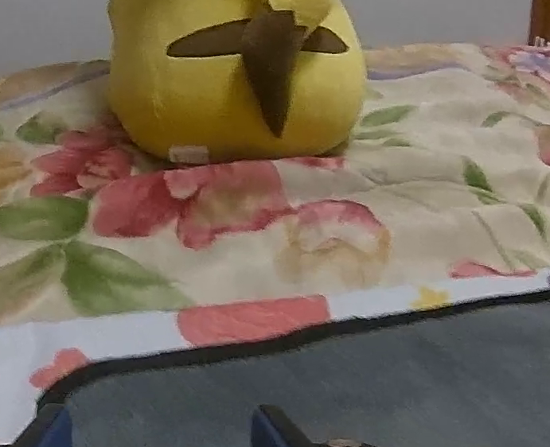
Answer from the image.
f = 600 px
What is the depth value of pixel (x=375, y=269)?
About 370 millimeters.
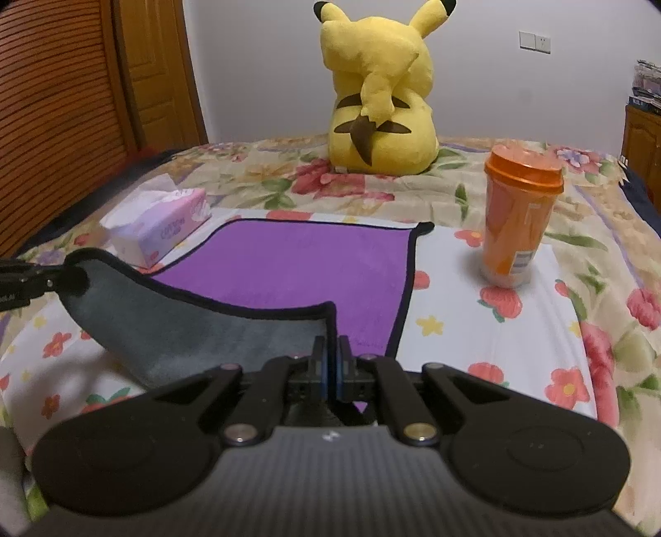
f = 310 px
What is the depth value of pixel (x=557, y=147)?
About 657 millimeters.
